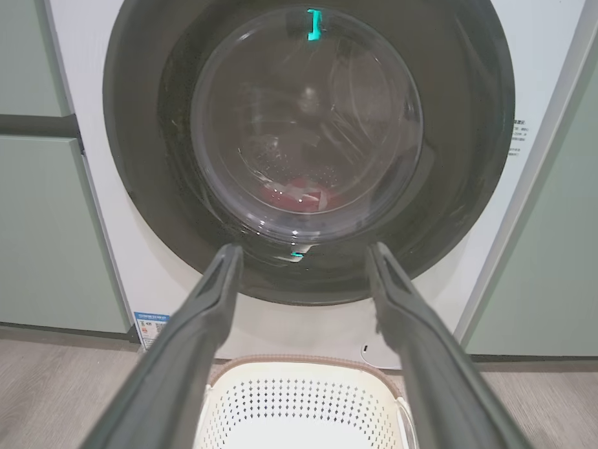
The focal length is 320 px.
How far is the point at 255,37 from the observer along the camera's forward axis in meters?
0.36

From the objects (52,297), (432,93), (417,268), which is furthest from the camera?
(52,297)

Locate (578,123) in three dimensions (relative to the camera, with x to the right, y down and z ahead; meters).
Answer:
(0.356, -0.129, 0.376)

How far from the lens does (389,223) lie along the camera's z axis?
447 millimetres

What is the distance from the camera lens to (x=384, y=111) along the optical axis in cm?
39.3

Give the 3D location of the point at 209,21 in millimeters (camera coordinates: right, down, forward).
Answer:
(-98, -223, 340)

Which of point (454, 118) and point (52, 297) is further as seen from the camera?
point (52, 297)

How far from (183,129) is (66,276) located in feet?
1.23

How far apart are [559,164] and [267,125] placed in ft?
1.31

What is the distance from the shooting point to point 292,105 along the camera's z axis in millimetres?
412

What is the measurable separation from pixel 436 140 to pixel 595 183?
25.9 centimetres

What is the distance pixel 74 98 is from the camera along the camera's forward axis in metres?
0.40

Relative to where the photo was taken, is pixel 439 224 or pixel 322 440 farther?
pixel 322 440

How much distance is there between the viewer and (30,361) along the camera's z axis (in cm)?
70.3

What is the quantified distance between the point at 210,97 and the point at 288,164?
136 mm

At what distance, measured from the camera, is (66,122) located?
42.3 centimetres

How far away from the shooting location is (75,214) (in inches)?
19.62

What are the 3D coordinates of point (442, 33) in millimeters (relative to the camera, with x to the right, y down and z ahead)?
(149, -199, 315)

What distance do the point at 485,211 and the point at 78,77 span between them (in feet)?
1.85

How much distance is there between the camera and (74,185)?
18.49 inches

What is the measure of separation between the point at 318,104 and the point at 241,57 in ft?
0.36

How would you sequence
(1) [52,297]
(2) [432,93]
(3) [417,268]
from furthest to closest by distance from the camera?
(1) [52,297] > (3) [417,268] > (2) [432,93]

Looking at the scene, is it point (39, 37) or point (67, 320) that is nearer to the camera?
point (39, 37)
